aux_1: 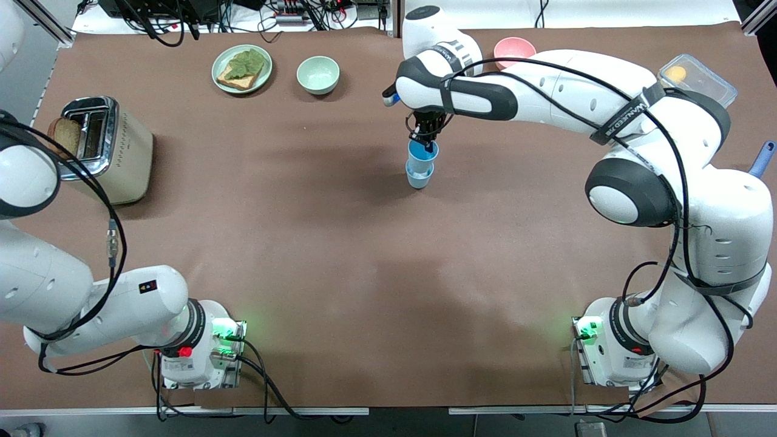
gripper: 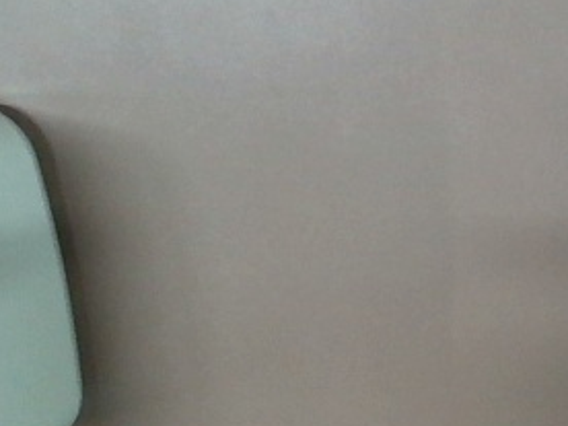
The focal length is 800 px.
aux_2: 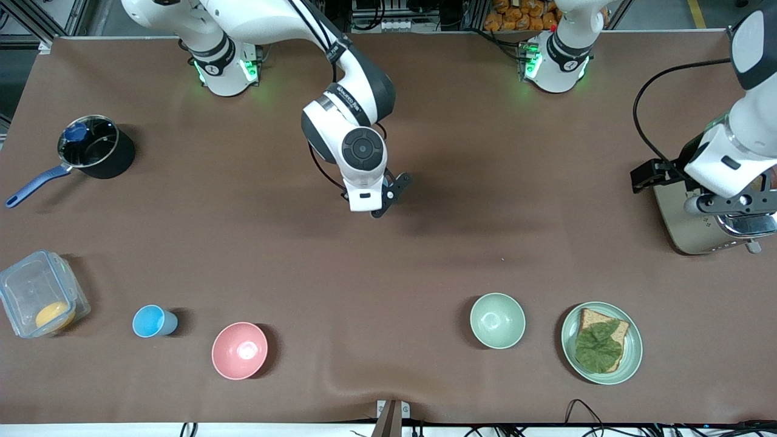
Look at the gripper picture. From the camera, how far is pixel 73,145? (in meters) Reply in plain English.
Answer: The range from the camera to pixel 73,145 is 0.58 m.
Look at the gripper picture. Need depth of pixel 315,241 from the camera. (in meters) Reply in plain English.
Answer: As far as I can tell, pixel 315,241 is 0.55 m from the camera.
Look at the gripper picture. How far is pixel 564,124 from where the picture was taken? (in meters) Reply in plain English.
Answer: The image puts pixel 564,124 at a depth of 0.50 m.
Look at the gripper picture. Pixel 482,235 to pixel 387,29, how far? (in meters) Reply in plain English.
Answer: Measured point to point, pixel 482,235 and pixel 387,29 are 0.15 m apart.
